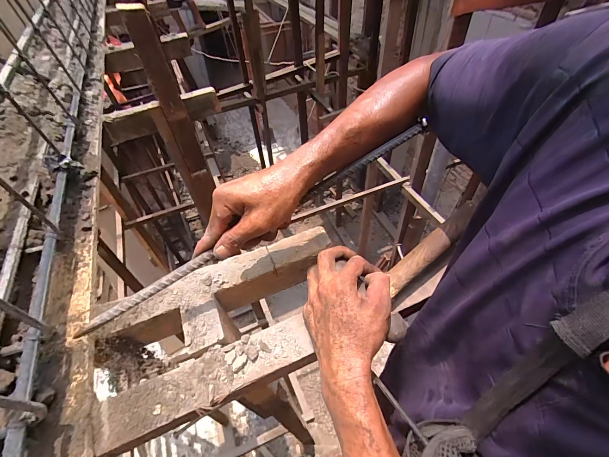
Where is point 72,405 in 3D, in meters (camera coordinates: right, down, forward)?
(-0.244, 0.187, 0.314)

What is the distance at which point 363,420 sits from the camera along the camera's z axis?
26.9 centimetres

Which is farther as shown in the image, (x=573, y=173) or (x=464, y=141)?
(x=464, y=141)

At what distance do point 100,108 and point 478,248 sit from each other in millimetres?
858

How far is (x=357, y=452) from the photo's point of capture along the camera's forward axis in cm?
26.6

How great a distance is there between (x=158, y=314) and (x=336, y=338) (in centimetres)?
23.8

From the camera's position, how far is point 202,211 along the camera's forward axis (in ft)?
3.10

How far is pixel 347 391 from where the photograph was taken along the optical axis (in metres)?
0.28

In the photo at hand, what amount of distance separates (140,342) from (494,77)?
50.8 cm

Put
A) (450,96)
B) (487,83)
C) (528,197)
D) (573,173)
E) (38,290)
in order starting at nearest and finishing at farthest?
(573,173)
(528,197)
(487,83)
(450,96)
(38,290)

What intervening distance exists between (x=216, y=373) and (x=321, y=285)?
0.15 meters

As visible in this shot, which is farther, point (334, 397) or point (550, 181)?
point (334, 397)

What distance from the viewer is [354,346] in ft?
0.99

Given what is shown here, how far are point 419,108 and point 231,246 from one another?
0.28 m

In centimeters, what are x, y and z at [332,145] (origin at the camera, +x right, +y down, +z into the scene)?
(3.1, -9.3, 33.0)

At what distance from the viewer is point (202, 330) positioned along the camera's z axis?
366 millimetres

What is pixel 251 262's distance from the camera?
43.1 centimetres

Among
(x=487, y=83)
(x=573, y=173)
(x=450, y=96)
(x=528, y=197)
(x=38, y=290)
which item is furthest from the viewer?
(x=38, y=290)

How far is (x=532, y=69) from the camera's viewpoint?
0.729 feet

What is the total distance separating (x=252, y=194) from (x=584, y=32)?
0.28 m

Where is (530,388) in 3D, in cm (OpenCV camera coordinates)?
(15.4, 11.0, 20.3)

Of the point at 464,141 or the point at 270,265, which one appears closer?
the point at 464,141

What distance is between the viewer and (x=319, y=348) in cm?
33.0
